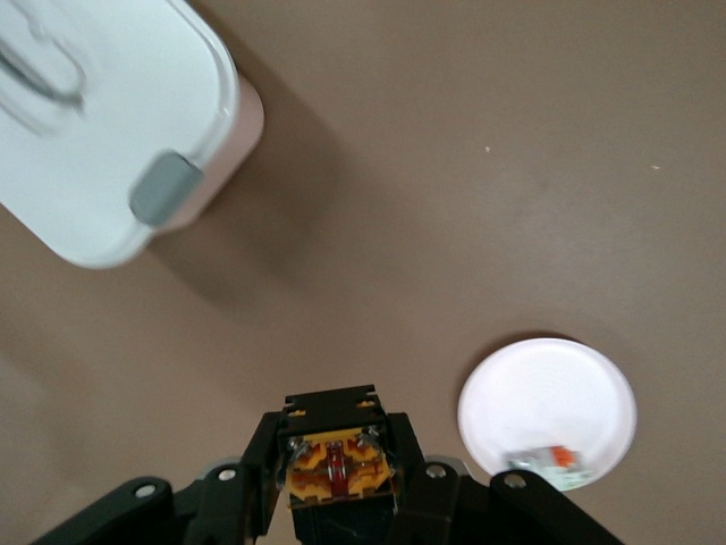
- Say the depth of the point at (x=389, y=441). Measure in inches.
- 5.6 inches.
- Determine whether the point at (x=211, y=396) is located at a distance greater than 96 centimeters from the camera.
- No.
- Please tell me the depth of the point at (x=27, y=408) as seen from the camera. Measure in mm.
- 611 millimeters.
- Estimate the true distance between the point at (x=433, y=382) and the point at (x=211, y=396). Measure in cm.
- 28.5 centimeters.
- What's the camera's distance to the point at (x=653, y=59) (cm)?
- 42.3 centimeters.
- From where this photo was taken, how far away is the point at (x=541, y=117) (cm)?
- 44.7 centimeters.
